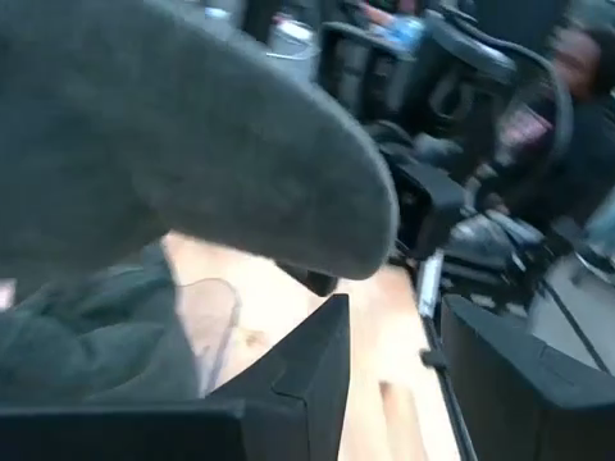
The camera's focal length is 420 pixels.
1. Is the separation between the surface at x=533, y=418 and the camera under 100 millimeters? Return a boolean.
True
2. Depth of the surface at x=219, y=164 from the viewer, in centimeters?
11.8 centimeters
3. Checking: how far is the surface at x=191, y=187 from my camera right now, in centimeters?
12.3 centimeters
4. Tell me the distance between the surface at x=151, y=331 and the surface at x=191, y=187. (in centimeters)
26.2 centimeters
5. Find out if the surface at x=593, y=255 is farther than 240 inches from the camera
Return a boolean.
False
